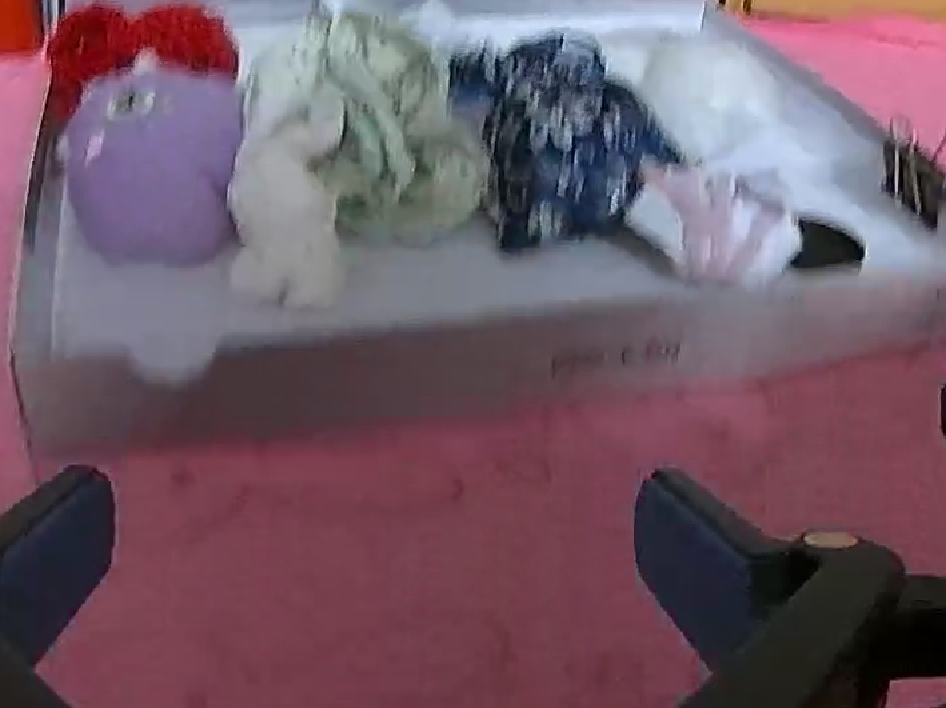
Question: Where, left or right, would the purple plush be in a left-right mirrored copy of the picture?
Answer: Right.

Question: If this photo were printed and then turned round through a full circle, which side would the purple plush be on, right or left?
Answer: Left.

